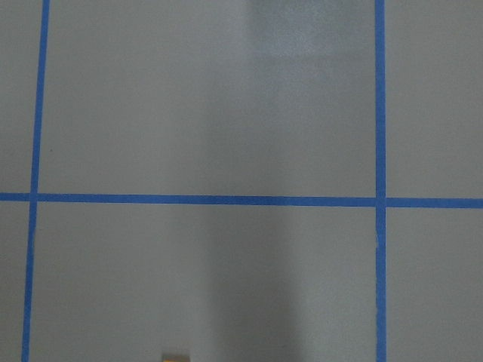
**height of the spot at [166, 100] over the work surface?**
0.0in

